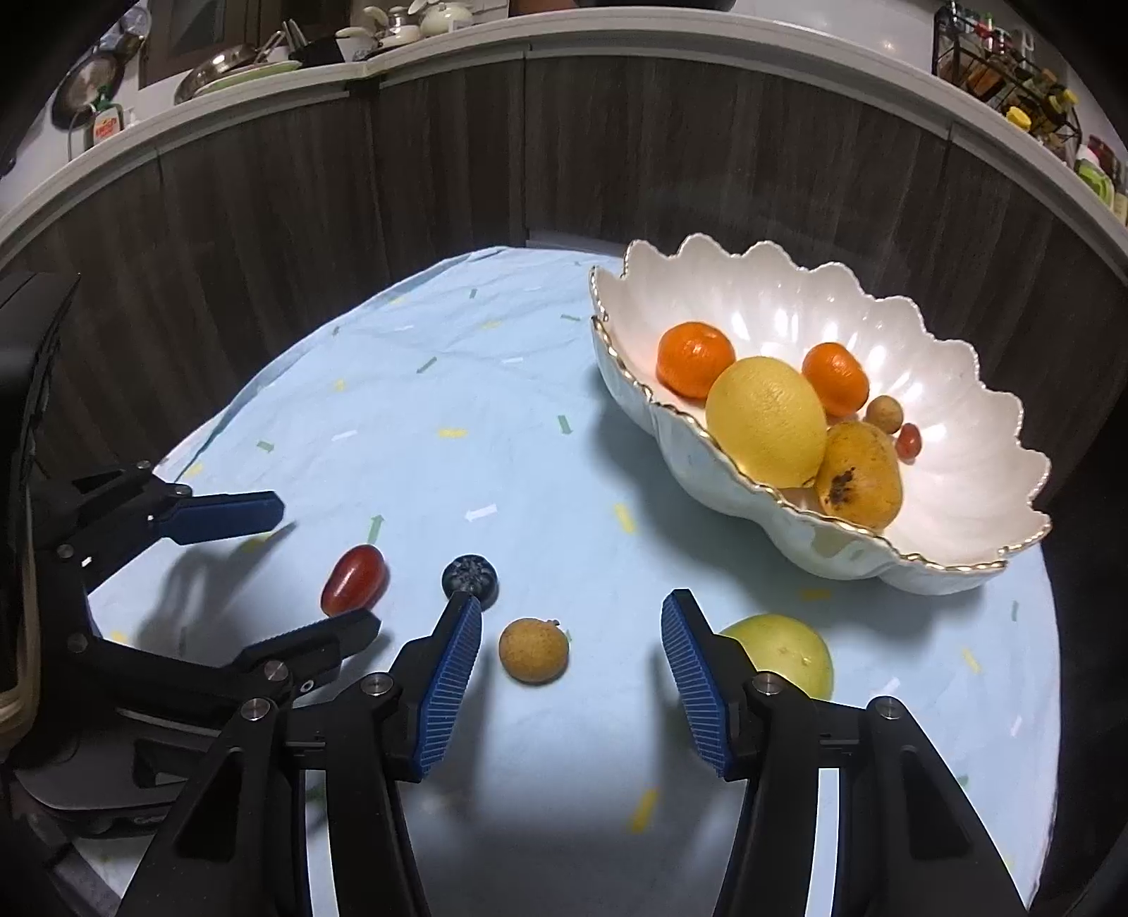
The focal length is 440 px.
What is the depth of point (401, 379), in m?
0.249
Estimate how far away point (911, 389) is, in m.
0.238
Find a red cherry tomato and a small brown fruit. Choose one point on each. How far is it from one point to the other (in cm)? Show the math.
Red cherry tomato: at (354, 584), depth ≈ 14.7 cm
Small brown fruit: at (530, 647), depth ≈ 13.3 cm
Gap in the image plane ≈ 7.0 cm
Depth gap = 14.7 - 13.3 = 1.4 cm
Straight-line distance = √(gap in the image plane² + depth gap²) = √(7.0² + 1.4²) = 7.1 cm
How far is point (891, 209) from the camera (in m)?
0.343
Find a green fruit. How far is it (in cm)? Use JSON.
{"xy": [781, 645], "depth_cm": 10.9}
